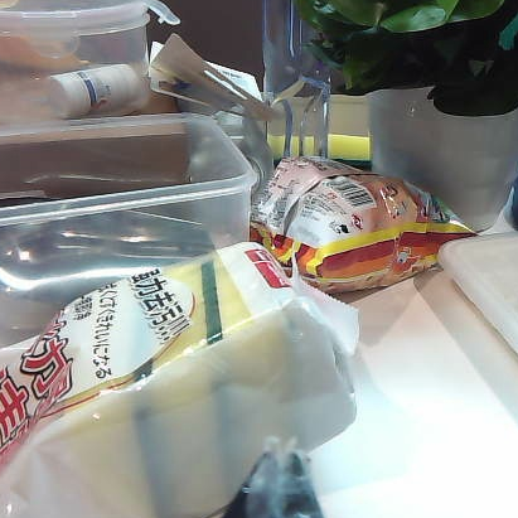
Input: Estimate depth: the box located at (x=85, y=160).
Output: 43 centimetres
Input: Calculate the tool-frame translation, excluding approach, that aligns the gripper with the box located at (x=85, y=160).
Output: 17 centimetres to the left, 4 centimetres down
